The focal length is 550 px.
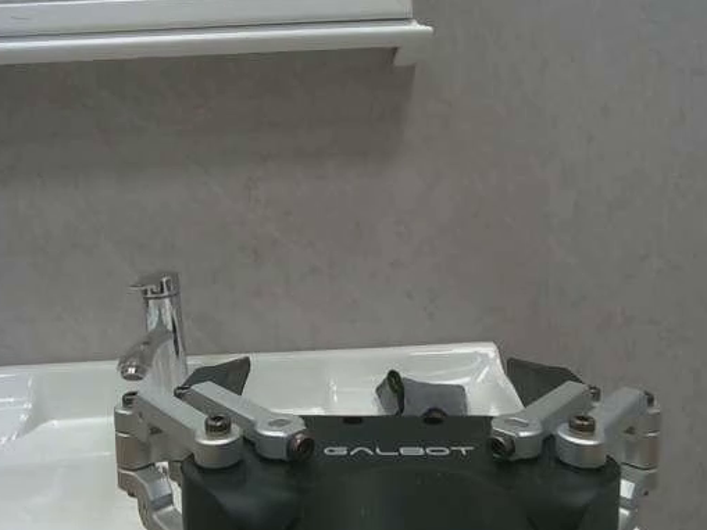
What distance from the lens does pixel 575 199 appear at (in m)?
0.71

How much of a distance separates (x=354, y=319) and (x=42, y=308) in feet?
1.34

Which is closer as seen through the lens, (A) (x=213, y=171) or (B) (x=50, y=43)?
(B) (x=50, y=43)

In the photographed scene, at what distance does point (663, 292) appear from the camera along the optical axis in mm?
727

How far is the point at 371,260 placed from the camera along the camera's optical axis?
28.04 inches

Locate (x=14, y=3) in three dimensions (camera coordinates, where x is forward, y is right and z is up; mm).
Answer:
(556, -356, 275)

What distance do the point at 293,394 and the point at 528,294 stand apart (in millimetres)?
334

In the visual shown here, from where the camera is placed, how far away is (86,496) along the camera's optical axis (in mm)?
602

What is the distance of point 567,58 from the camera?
2.255ft

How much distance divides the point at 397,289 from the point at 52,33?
49.4 centimetres

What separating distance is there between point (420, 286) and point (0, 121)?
57.6cm

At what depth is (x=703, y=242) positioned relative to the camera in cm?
72.0

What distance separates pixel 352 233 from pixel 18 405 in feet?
1.54

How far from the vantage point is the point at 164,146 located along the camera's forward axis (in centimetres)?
68.7

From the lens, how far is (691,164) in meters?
0.71

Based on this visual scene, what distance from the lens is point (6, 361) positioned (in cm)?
71.6

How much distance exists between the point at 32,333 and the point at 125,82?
35.0 cm

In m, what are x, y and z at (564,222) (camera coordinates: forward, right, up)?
(0.714, 0.278, 0.056)

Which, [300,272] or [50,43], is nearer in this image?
[50,43]

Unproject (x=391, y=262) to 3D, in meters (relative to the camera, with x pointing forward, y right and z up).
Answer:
(0.714, 0.049, 0.003)
